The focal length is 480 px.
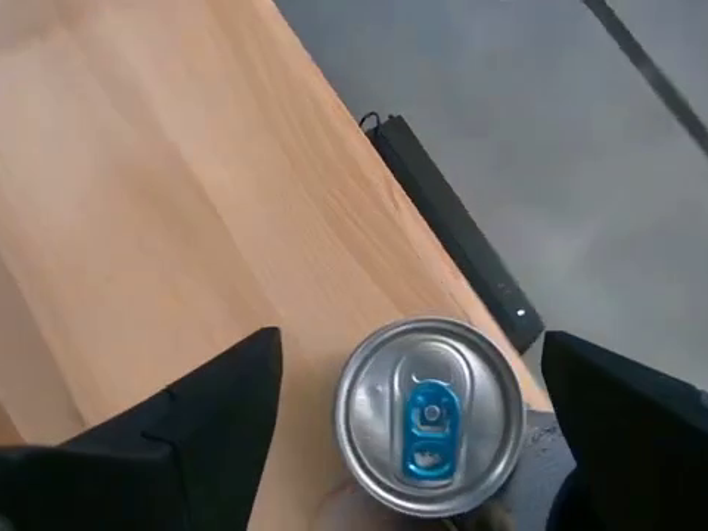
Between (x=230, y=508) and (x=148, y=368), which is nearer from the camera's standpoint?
(x=230, y=508)

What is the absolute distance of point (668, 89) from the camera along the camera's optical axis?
148.8 cm

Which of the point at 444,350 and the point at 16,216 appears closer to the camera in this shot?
the point at 444,350

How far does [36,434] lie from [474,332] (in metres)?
0.38

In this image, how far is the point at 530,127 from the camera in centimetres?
141.3

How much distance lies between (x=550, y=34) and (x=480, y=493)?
1.71 metres

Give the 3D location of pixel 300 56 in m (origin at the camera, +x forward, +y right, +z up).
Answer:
(0.292, -0.032, 0.127)

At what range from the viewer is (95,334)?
0.25 meters

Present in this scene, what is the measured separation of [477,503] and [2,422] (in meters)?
0.39

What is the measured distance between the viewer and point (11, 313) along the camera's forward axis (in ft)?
1.27

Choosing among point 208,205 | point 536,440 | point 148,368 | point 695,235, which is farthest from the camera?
point 695,235

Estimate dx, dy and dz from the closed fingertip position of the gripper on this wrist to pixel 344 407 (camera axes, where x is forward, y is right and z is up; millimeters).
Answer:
(14, -19, -18)

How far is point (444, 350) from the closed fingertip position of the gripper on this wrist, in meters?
0.02

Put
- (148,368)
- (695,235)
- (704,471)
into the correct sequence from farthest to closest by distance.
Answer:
(695,235)
(148,368)
(704,471)

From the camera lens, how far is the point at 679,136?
1451mm

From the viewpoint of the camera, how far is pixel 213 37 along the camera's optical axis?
0.29 metres

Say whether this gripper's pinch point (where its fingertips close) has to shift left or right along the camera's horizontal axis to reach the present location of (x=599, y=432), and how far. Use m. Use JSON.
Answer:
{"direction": "right", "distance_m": 0.027}

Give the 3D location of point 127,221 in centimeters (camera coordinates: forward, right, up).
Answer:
(26.2, -12.1, 2.3)

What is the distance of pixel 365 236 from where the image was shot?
0.887 ft

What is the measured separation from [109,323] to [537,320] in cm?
65.0

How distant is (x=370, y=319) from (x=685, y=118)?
5.509 ft

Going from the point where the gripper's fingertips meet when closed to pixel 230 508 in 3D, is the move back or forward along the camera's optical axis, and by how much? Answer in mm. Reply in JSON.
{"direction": "back", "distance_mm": 32}

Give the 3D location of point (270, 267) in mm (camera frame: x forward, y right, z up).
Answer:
(263, -45, -1)

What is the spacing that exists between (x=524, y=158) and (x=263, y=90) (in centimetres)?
125.5

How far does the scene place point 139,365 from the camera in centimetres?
24.7

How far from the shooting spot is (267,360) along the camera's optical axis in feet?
0.30
